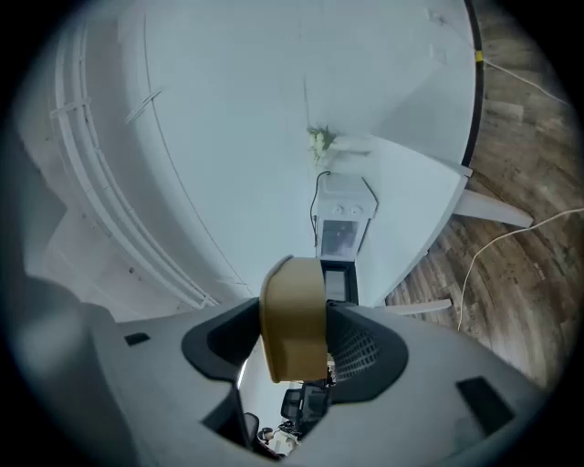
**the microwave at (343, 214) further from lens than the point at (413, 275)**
No

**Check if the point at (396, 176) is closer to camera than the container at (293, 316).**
No

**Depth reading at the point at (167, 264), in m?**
1.598 meters

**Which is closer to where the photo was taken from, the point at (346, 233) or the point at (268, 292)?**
The point at (268, 292)

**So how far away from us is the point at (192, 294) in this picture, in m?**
2.107 meters

